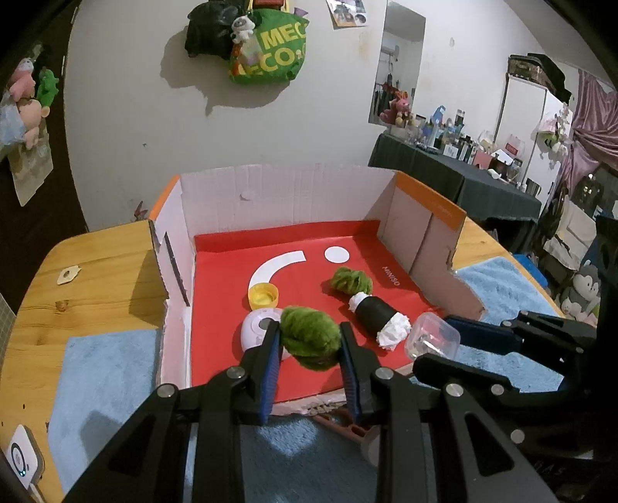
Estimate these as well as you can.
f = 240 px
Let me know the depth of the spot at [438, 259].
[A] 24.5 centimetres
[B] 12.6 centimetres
[A] 24.5 centimetres
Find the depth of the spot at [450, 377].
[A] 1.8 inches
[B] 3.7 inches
[B] 3.7 inches
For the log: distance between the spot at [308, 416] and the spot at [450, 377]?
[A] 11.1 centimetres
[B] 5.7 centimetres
[A] 11.1 centimetres
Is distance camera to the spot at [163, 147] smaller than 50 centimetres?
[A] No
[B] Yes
[A] No
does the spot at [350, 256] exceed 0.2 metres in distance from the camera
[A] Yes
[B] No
[A] Yes
